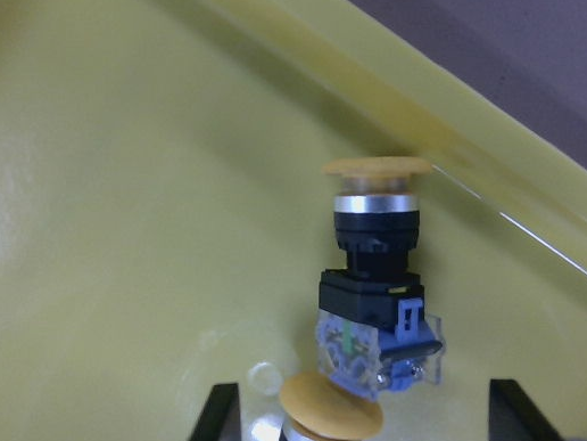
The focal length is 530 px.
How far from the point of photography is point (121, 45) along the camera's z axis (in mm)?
202

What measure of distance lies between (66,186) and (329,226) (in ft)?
0.34

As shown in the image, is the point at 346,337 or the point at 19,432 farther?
the point at 19,432

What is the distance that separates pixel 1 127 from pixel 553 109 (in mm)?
213

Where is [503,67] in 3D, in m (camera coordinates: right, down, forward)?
(0.079, -0.057, 0.193)

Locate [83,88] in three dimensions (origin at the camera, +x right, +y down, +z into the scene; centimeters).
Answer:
(-8.0, -5.1, 20.7)

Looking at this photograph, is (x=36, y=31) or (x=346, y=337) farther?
(x=36, y=31)

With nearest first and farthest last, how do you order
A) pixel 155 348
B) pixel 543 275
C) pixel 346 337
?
pixel 346 337
pixel 543 275
pixel 155 348

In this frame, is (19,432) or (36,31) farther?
(19,432)

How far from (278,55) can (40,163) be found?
10.3cm

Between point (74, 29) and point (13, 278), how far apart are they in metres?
0.10

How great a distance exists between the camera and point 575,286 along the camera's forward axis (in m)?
0.20

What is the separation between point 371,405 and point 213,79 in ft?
0.44

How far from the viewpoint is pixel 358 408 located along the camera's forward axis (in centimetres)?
18.3

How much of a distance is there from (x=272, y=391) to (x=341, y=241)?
0.08 meters

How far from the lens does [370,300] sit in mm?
168

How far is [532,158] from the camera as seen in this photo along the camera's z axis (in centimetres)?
16.3

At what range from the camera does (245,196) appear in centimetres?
20.7

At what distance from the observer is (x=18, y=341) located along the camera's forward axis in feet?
0.74

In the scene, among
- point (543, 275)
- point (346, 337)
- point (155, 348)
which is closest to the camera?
point (346, 337)

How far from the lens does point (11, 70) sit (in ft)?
0.68

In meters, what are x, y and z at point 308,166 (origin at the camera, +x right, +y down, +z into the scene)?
(0.006, -0.021, 0.203)

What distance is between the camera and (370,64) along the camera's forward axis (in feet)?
0.53
